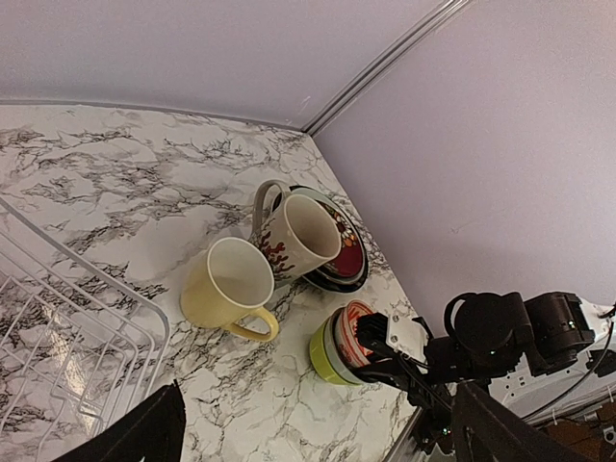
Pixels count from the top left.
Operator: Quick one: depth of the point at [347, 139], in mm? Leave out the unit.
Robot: 852
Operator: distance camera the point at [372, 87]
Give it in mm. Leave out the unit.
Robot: 788
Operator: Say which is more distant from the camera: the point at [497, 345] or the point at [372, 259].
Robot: point at [372, 259]
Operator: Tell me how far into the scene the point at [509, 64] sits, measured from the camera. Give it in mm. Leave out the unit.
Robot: 580
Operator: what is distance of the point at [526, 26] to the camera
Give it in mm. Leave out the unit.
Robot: 534
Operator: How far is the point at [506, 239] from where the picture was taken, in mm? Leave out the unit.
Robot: 649
